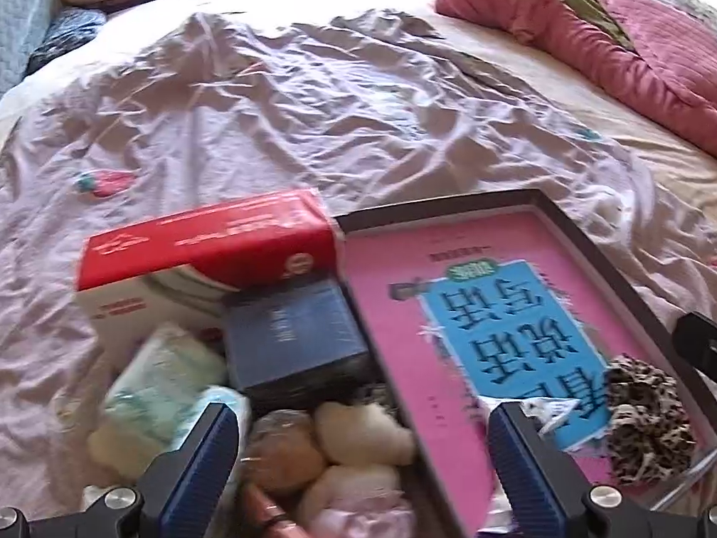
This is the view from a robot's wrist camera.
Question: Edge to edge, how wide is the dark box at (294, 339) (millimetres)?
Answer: Around 77mm.

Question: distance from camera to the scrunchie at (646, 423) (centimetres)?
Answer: Around 23cm.

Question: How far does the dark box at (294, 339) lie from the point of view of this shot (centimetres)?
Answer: Around 24cm.

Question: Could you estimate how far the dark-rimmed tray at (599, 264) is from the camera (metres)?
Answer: Around 0.35m.

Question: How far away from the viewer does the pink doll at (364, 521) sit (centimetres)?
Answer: Around 20cm.

